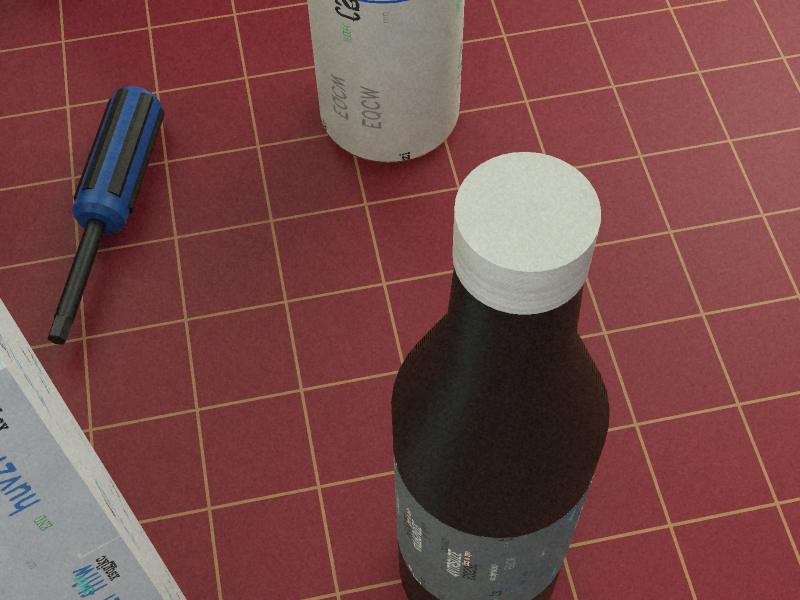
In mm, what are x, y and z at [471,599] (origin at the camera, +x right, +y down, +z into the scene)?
(23, 98, 372)

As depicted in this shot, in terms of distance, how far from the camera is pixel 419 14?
44.8 cm

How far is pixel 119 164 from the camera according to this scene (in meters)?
0.50

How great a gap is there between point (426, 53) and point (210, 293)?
0.453 ft

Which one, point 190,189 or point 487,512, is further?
point 190,189

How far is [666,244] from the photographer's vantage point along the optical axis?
505 millimetres

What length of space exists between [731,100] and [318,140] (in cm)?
19.8

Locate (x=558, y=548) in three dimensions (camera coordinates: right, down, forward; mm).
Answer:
(49, 76, 351)

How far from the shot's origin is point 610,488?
44.7cm

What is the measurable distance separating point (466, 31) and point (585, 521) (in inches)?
10.19

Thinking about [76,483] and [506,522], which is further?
[506,522]

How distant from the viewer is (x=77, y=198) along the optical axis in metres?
0.50

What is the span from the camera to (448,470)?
296 mm

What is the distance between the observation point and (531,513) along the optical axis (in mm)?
304

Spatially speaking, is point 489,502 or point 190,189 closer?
point 489,502

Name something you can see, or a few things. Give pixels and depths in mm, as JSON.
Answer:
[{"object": "screwdriver", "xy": [108, 188], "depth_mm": 495}]

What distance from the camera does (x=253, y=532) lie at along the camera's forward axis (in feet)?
1.44

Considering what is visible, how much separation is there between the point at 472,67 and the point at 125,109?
0.17 metres
